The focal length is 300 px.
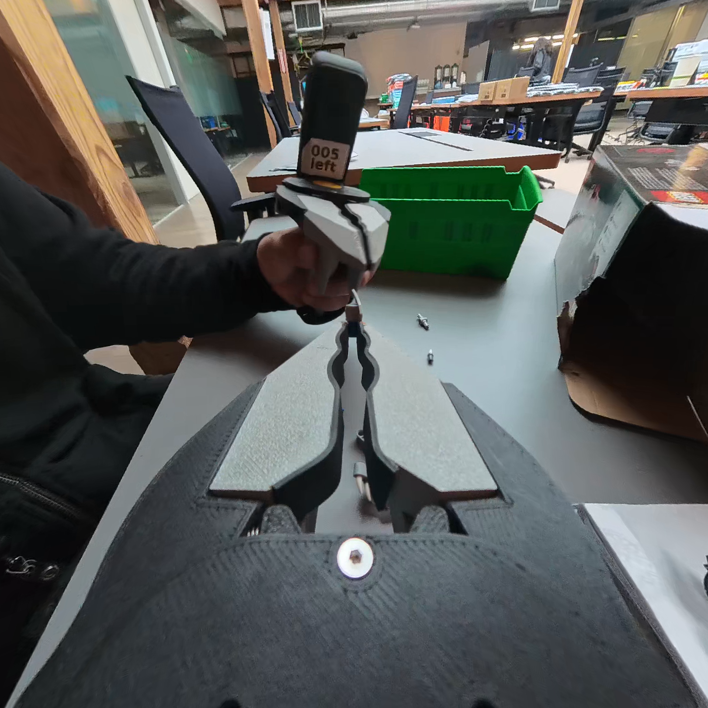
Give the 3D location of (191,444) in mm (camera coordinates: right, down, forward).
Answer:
(-41, 23, 74)

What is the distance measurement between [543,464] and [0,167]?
1.713 ft

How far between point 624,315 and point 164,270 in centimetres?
51.3

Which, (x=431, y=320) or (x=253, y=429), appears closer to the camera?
(x=253, y=429)

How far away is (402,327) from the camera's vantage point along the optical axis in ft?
1.132

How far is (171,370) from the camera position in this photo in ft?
3.516

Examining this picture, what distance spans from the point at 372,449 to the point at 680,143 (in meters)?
2.759

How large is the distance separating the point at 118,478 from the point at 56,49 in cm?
95.1

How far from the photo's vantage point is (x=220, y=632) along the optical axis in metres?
0.042

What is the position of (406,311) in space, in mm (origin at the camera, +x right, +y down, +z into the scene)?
(66, -53, 368)

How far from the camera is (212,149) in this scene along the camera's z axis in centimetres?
128.8

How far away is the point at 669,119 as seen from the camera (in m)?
1.491

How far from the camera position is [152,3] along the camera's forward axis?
3.892 m

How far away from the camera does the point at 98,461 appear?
270 mm

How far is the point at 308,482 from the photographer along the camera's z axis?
0.068 m

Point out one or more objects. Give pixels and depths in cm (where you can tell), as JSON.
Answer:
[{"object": "dark set box", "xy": [632, 268], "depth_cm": 23.0}, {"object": "grey table", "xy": [498, 402], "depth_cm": 25.2}, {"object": "green bin", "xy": [452, 226], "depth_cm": 38.3}, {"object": "thin pale pin", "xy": [356, 298]}]

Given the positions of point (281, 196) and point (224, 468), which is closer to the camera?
point (224, 468)

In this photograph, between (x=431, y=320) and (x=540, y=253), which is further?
(x=540, y=253)
